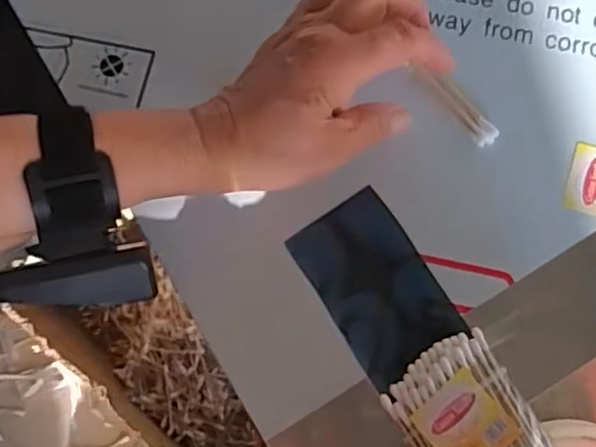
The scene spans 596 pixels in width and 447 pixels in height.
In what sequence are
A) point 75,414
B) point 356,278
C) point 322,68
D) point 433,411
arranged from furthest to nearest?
point 75,414 > point 356,278 > point 433,411 > point 322,68

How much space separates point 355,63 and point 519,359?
177 mm

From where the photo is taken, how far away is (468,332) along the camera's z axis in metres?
0.34

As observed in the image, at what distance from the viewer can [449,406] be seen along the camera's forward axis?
328 mm

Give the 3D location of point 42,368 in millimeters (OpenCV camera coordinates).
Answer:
(-311, 178, 820)

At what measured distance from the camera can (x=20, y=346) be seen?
2.730ft

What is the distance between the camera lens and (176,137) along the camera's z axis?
30.6cm

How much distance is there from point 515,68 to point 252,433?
507 millimetres

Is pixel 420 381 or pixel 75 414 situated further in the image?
pixel 75 414

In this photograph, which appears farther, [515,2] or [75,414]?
[75,414]

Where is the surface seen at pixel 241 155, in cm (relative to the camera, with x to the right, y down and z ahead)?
(-2.6, -3.1, 30.6)

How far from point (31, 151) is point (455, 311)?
22.4 cm

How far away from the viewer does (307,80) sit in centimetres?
29.8

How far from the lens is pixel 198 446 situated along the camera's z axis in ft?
2.34

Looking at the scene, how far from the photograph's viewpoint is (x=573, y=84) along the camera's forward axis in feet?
1.22

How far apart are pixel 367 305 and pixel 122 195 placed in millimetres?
142

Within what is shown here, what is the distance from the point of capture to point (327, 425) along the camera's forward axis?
0.34 m

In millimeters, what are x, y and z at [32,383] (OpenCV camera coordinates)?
(-322, 196, 816)

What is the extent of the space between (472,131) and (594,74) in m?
0.08

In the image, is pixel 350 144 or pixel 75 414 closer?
pixel 350 144

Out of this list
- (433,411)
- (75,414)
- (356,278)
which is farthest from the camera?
(75,414)

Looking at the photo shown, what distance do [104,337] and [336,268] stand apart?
1.696ft

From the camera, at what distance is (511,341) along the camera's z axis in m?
0.34
